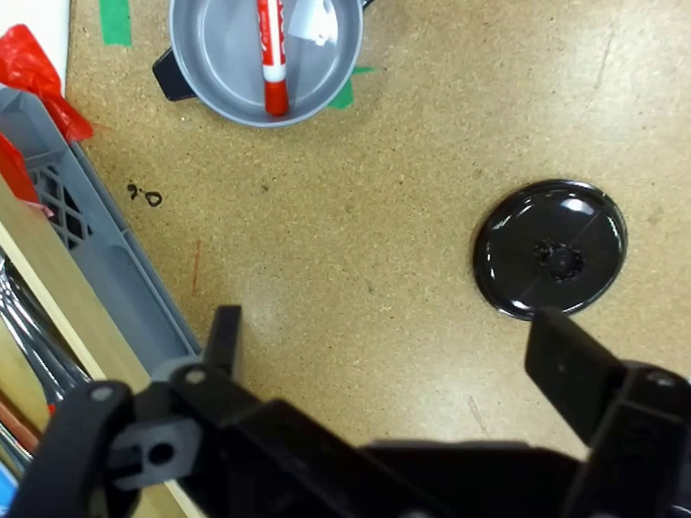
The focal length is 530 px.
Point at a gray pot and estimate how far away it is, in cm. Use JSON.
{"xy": [222, 61], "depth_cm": 40.7}
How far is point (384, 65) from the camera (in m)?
0.401
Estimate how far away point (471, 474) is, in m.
0.089
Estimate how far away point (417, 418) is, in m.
0.506
